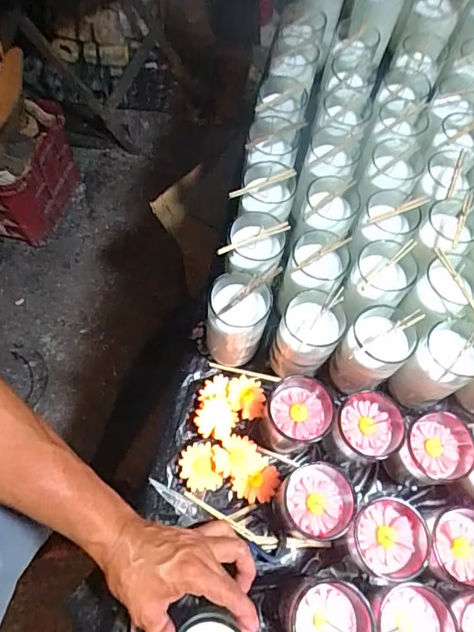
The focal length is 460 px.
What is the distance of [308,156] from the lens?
2.017 feet

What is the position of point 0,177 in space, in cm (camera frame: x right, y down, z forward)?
(-61.2, -36.0, 120.2)

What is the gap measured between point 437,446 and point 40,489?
1.270ft

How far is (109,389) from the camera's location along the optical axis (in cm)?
128.5

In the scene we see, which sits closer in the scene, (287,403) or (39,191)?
(287,403)

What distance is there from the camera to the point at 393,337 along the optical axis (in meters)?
0.493

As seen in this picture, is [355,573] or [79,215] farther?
[79,215]

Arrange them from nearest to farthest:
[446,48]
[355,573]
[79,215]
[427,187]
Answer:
1. [355,573]
2. [427,187]
3. [446,48]
4. [79,215]

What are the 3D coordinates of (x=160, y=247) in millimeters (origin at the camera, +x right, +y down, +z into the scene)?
(-243, -217, 1476)

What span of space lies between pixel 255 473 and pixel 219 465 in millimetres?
41

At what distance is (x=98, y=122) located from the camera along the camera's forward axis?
59.24 inches

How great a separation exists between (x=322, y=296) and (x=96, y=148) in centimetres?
129.5

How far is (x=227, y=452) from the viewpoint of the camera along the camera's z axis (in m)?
0.526

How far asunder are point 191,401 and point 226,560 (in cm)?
18.0

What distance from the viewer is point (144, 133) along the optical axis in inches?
66.79

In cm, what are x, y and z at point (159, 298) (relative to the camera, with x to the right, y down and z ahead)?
(-24.2, -5.5, 145.7)

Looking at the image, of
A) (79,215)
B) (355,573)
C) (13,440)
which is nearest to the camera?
(13,440)

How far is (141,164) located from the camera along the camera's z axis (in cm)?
164.7

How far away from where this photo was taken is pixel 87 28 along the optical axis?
1445 mm

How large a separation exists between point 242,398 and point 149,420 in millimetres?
741

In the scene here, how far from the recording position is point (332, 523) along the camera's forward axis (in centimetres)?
45.7

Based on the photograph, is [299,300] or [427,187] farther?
[427,187]

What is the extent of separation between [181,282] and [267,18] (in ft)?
2.907
